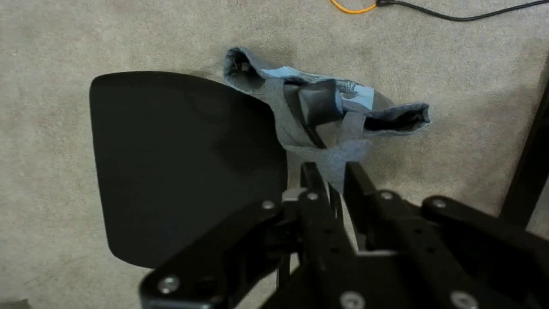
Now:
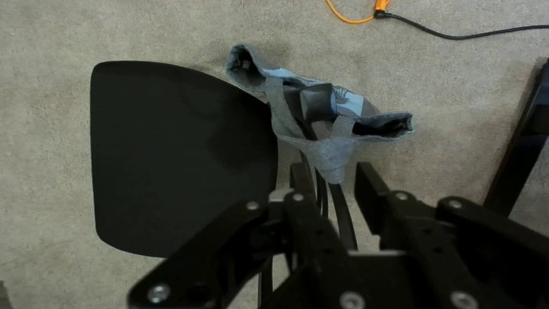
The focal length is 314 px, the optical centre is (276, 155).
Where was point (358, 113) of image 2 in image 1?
[369, 107]
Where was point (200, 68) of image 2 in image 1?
[202, 74]
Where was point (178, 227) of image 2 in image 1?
[190, 239]
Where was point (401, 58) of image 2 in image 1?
[408, 45]
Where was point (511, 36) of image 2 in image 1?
[525, 12]
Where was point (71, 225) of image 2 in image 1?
[88, 240]
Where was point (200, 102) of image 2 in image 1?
[202, 109]
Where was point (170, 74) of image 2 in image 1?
[169, 83]
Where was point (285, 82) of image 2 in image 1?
[286, 82]
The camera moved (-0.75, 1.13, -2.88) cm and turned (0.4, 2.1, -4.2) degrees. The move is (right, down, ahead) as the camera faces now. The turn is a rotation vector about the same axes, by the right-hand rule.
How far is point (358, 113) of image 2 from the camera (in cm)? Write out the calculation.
Same point in image 1: (369, 107)
Lens distortion: small
Without the rotation = (369, 107) rotated by (-0.4, -2.1, 4.2) degrees = (360, 116)
Parallax in y = 116 − 113 = 3 px, too small to triangulate
Depth by eye ≈ 56.6 cm
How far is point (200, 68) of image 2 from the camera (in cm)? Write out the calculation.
Same point in image 1: (202, 74)
Lens distortion: small
Without the rotation = (202, 74) rotated by (-0.4, -2.1, 4.2) degrees = (196, 70)
Parallax in x = 196 − 200 = -4 px, too small to triangulate
Depth by eye ≈ 111.7 cm
